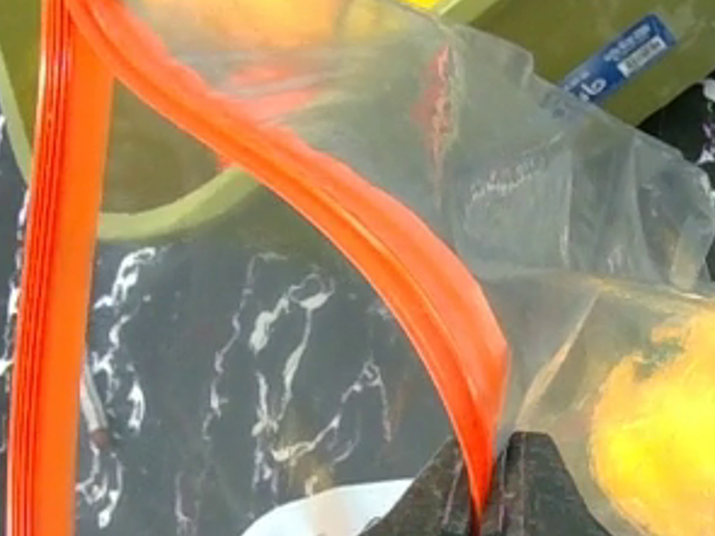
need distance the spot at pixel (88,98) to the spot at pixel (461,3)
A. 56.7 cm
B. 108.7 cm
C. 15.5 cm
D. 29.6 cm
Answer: C. 15.5 cm
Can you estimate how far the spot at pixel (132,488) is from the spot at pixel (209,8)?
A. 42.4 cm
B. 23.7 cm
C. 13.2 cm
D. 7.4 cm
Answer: A. 42.4 cm
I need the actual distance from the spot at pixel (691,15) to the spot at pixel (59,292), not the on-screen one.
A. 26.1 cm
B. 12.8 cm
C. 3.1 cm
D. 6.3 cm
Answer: A. 26.1 cm
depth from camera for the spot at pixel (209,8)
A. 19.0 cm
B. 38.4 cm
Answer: A. 19.0 cm
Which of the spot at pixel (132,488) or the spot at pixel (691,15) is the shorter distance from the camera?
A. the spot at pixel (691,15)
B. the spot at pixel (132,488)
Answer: A. the spot at pixel (691,15)
